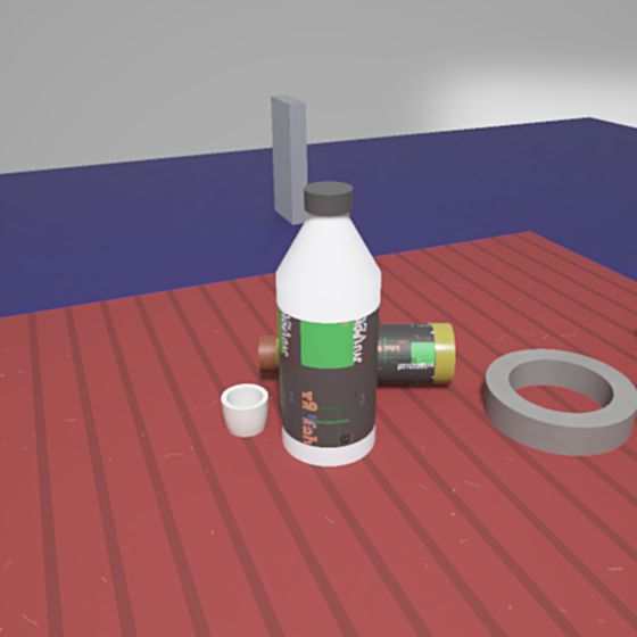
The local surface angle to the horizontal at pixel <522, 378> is 90°.
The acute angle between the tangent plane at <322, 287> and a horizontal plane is 60°.
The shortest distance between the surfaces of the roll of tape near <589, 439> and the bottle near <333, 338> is 90 millimeters.
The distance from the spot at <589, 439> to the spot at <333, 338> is 197 millimeters.
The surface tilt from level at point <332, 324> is 89°.
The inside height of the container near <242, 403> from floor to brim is 22 millimeters.
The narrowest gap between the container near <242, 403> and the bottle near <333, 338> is 13 millimeters.
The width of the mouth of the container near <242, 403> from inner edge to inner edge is 27 millimeters.
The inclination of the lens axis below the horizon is 27°.
